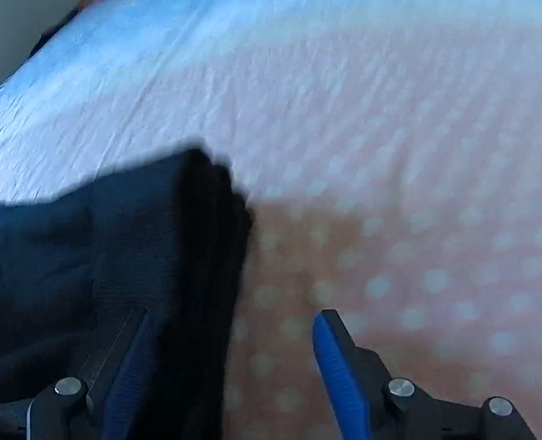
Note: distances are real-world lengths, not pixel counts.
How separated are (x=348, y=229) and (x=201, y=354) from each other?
88 mm

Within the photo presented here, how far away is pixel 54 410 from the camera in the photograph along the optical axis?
2.21 inches

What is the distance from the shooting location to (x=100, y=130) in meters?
0.319

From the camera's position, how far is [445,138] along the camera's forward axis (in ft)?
0.605

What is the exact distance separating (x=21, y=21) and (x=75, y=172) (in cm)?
226.7

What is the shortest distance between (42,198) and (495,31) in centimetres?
45.4

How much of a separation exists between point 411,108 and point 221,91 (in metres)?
0.158

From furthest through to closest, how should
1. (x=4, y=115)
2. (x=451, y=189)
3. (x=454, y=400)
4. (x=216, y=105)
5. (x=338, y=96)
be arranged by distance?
1. (x=4, y=115)
2. (x=216, y=105)
3. (x=338, y=96)
4. (x=451, y=189)
5. (x=454, y=400)

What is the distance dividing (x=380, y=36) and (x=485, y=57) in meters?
0.100

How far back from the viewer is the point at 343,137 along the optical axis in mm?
206

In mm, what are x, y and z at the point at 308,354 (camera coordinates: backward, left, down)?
(-137, -16, 55)

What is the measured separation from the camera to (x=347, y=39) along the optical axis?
0.971 ft

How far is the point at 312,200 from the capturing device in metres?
0.184

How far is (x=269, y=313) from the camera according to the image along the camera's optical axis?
0.501 ft

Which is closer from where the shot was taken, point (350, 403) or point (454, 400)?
point (350, 403)

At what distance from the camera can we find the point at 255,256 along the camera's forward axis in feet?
0.571

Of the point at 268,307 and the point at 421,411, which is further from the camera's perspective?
the point at 268,307

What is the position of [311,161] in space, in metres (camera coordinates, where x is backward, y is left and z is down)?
(-0.201, -0.024, -0.033)

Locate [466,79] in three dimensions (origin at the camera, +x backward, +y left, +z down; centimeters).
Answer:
(-21.5, -14.4, -10.0)

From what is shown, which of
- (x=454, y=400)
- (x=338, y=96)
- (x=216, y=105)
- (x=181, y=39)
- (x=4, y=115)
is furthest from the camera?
(x=4, y=115)

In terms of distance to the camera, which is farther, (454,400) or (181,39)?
(181,39)

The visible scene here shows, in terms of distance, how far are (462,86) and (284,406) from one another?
0.742 ft

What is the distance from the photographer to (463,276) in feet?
0.443
